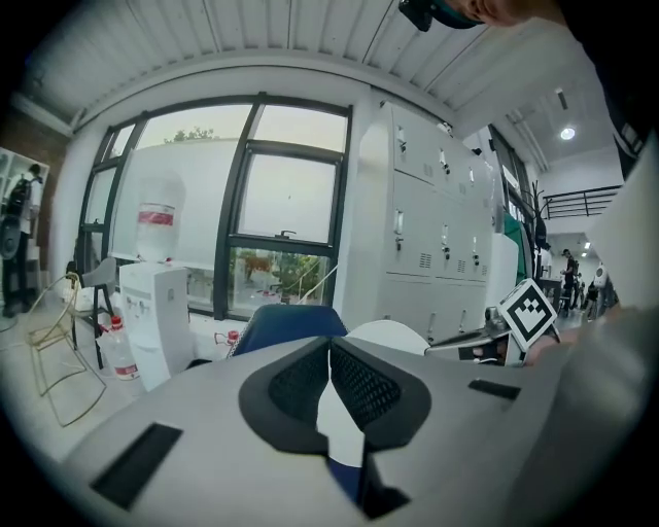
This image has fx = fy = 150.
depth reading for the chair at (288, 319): 20.0 in
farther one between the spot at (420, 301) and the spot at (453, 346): the spot at (420, 301)
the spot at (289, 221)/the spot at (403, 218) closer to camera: the spot at (403, 218)
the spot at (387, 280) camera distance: 24.9 in
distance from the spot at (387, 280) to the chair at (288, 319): 16.6 in
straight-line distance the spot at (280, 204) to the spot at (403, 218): 40.0 in
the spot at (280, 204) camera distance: 49.7 in
